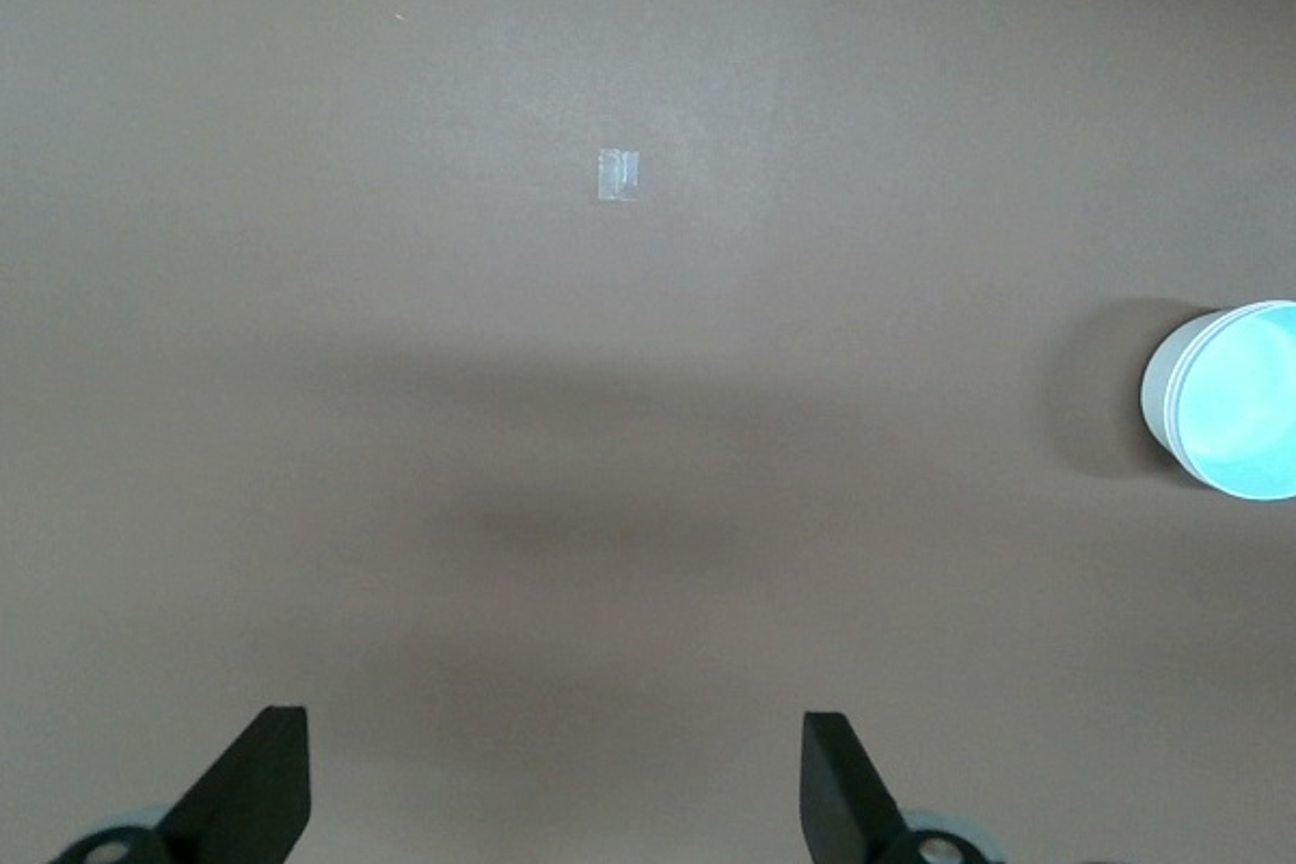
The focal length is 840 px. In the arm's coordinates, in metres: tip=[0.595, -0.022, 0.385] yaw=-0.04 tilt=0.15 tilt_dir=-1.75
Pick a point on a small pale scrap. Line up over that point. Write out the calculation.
Small pale scrap: at (618, 176)
Going straight down, the gripper lands at: (607, 365)
Gap right in the image ≈ 0.009 m
Gap up in the image ≈ 0.117 m
Image right, in the arm's axes = (cos(yaw), sin(yaw)) = (cos(-0.04), sin(-0.04)) = (0.999, -0.040)
Image up, in the arm's axes = (-sin(yaw), cos(yaw)) = (0.040, 0.999)
Move = gap right * image right + gap up * image up = 0.009 * (0.999, -0.040) + 0.117 * (0.040, 0.999) = (0.014, 0.117) m
Target = tip + move = (0.595, -0.022) + (0.014, 0.117) = (0.609, 0.095) m
Distance to move = sqrt(0.014^2 + 0.117^2) = 0.118 m
Lined up before moving (within 0.02 m)? 0.118 >= 0.02, so no
